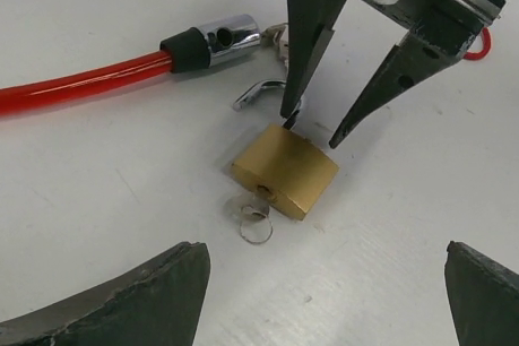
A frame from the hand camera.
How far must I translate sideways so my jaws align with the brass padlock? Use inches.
left by 0.9
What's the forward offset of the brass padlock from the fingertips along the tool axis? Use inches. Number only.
3.3
